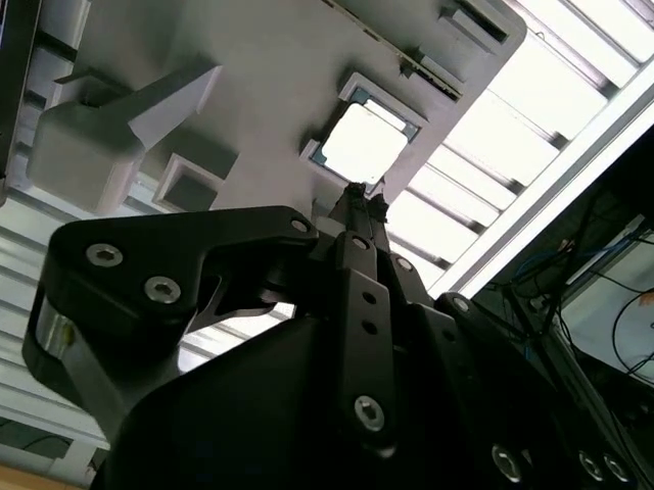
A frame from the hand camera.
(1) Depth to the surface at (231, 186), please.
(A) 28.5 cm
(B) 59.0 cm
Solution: A
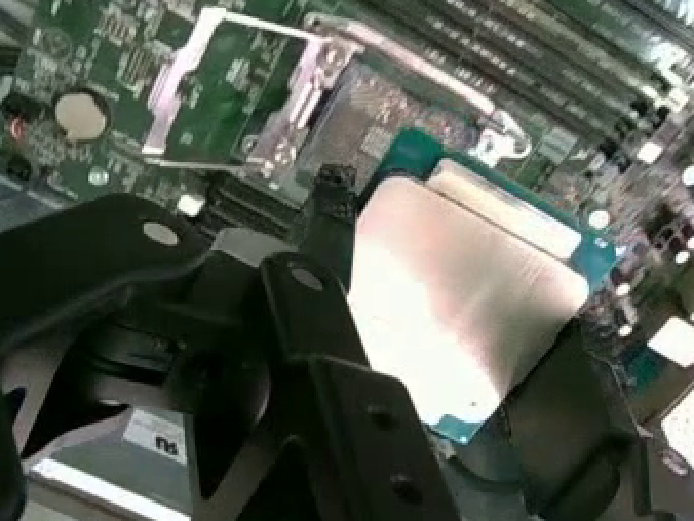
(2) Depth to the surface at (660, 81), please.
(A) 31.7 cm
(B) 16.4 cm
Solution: A
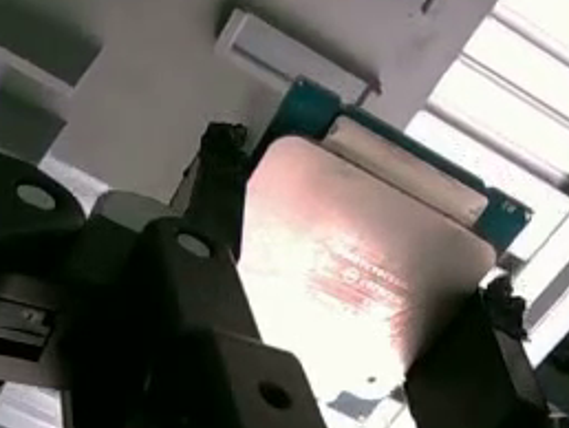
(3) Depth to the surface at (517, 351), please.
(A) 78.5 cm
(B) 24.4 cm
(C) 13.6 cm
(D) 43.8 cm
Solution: C
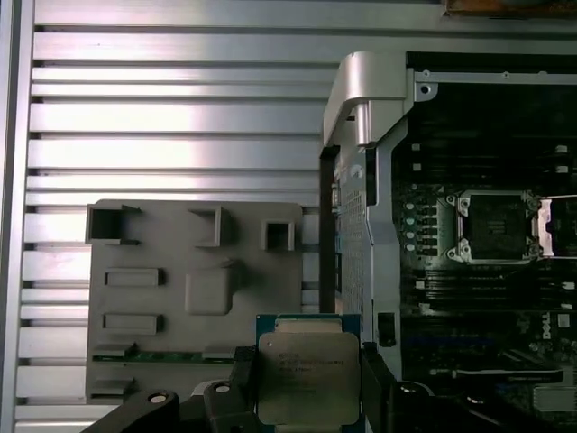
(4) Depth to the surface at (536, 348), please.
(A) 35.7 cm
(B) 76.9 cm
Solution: A
